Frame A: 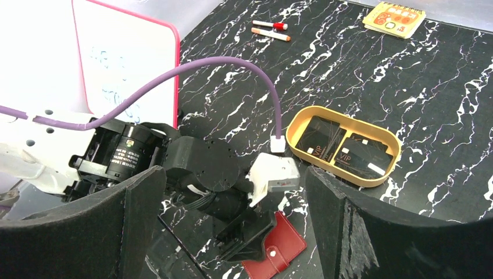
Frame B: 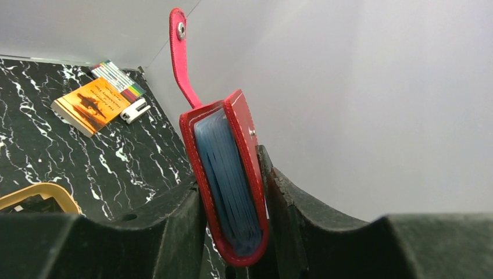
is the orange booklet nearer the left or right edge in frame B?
left
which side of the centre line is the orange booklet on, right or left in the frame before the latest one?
right
